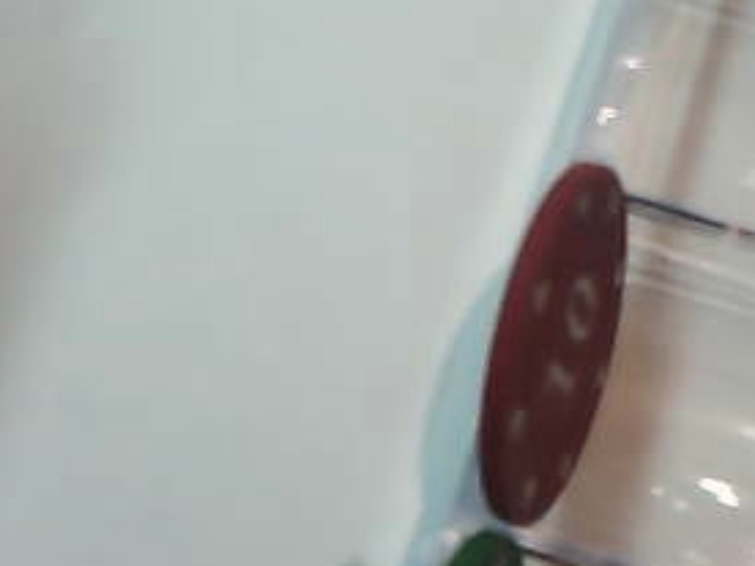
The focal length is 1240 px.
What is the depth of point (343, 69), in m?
0.166
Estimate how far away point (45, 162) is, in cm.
15.9
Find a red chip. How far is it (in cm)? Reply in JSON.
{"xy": [551, 354], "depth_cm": 12.2}
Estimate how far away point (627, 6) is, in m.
0.172
